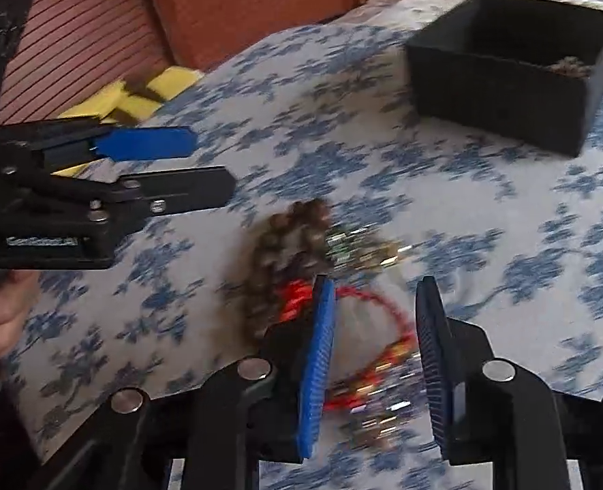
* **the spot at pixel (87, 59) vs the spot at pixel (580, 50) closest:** The spot at pixel (580, 50)
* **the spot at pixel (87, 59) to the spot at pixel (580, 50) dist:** 0.911 m
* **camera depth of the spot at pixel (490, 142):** 0.243 m
